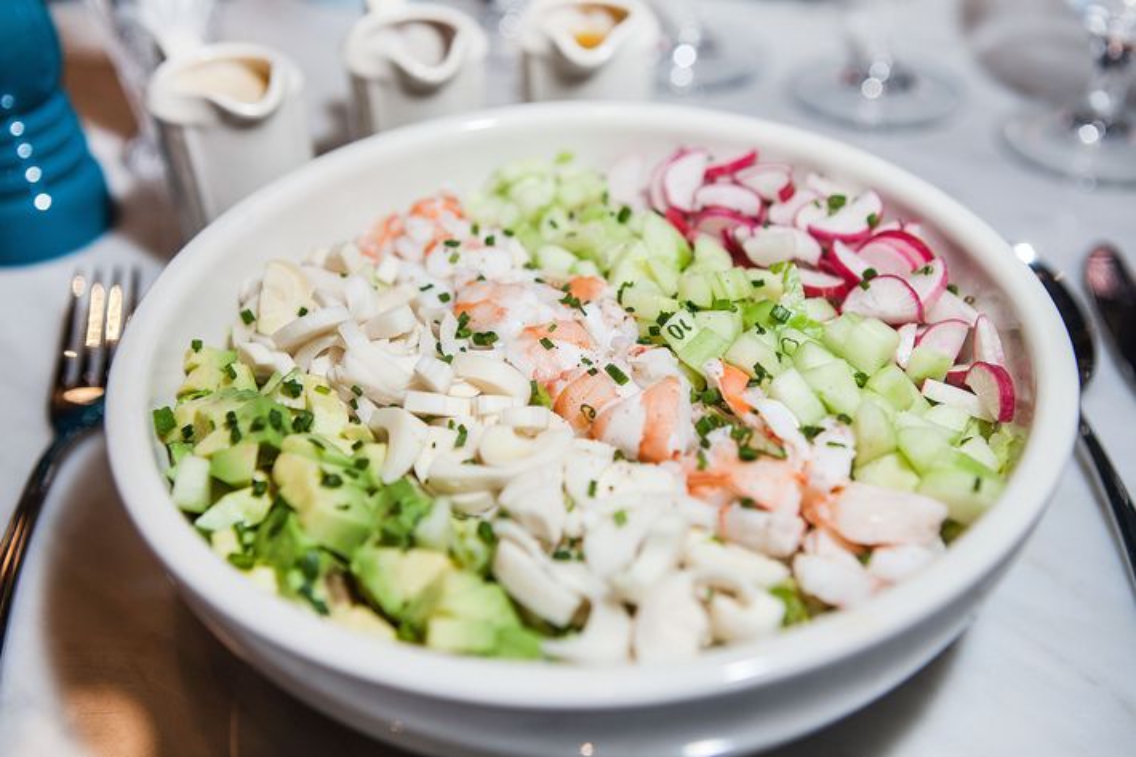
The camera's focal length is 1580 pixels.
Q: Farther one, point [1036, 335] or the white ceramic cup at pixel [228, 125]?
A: The white ceramic cup at pixel [228, 125] is deeper.
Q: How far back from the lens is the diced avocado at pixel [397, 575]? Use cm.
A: The diced avocado at pixel [397, 575] sits about 40.6 cm away.
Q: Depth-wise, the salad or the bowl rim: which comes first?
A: The bowl rim is closest.
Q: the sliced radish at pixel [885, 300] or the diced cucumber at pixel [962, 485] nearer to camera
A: The diced cucumber, by the look of it.
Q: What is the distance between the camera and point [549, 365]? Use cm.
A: Roughly 48.2 cm.
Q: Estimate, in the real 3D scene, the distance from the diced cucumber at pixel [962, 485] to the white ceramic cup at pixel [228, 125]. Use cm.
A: Around 30.0 cm.
